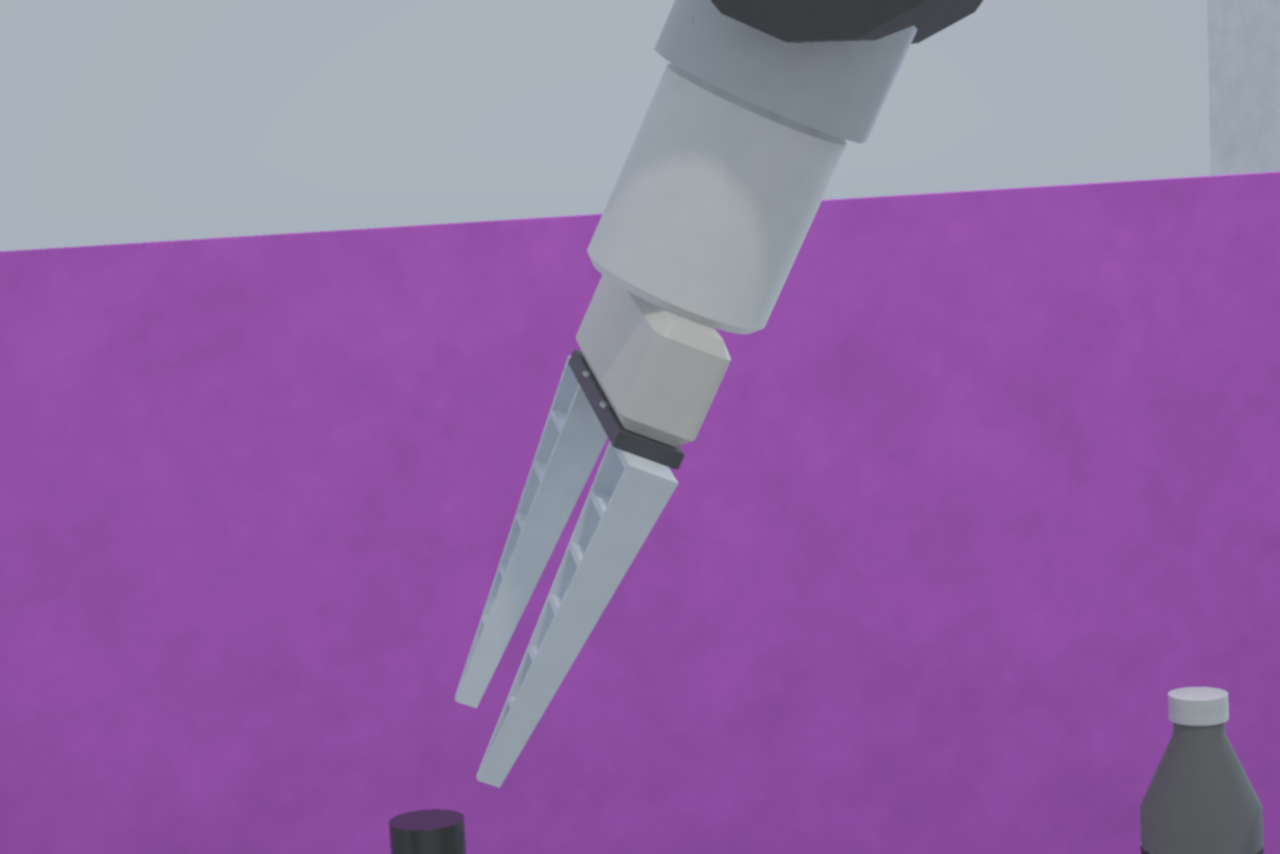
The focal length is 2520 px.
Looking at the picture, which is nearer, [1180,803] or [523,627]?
[1180,803]

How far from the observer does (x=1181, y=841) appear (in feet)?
4.165

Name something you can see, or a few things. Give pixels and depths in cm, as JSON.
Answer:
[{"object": "bottle", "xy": [1200, 785], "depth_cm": 127.0}]

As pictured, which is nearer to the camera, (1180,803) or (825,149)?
(825,149)

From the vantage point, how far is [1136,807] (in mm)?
1618

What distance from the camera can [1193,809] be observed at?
4.159 ft

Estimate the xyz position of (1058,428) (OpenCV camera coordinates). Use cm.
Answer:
(26.2, 0.1, 157.5)

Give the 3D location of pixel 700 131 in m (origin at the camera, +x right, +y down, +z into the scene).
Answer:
(0.019, -0.092, 0.782)

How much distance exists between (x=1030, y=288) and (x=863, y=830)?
35.2 cm

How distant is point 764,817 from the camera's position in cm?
154.2

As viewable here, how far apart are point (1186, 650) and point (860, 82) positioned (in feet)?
3.020

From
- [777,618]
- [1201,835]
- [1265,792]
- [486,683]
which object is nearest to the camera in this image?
[486,683]

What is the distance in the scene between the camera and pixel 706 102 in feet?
2.563

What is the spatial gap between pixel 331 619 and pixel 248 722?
2.96 inches

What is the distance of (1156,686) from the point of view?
1.614m

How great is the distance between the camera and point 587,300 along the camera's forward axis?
4.842 ft

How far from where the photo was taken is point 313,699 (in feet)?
4.763

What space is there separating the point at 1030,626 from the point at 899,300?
0.741ft
